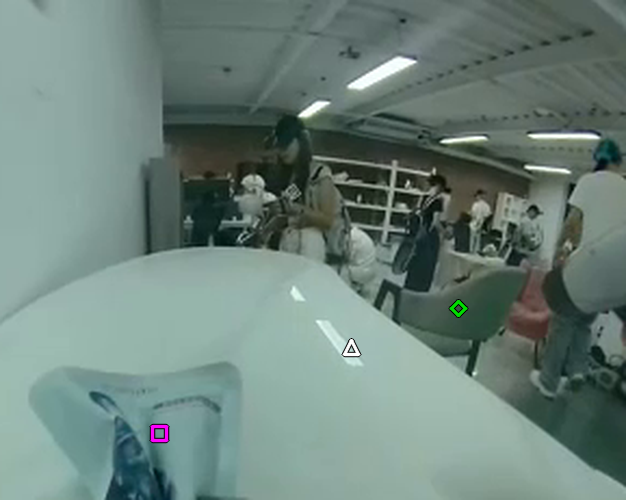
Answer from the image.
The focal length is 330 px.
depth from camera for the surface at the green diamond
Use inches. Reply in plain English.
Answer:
Looking through the camera, the surface at the green diamond is about 44.4 inches away.
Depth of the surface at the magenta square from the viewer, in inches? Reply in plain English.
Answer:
The distance from the camera to the surface at the magenta square is 3.8 inches.
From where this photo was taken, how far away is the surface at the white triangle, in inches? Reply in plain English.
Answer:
Seen from the camera, the surface at the white triangle lies at a depth of 14.9 inches.
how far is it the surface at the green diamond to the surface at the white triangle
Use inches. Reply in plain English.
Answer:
The surface at the green diamond and the surface at the white triangle are 34.2 inches apart.
